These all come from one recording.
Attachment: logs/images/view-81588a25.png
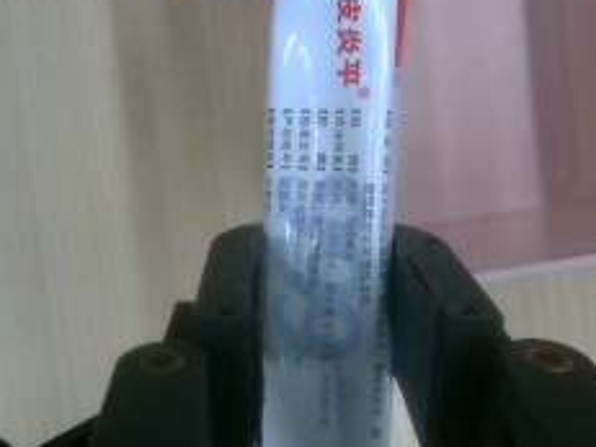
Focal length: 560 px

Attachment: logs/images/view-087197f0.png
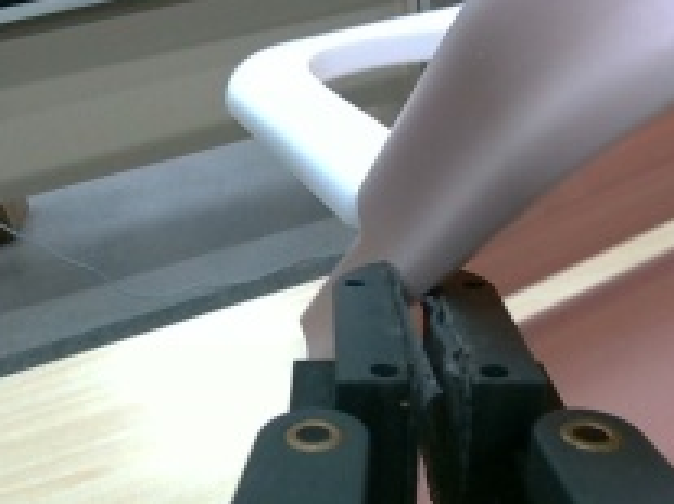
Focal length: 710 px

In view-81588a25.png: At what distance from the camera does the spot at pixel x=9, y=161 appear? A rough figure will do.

~23 cm.

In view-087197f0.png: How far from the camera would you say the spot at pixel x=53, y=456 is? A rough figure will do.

~38 cm.

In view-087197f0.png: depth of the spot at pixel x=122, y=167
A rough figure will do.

~155 cm.

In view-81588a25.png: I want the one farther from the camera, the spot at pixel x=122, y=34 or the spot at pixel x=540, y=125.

The spot at pixel x=540, y=125.

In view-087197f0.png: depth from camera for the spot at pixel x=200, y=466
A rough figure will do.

~36 cm.

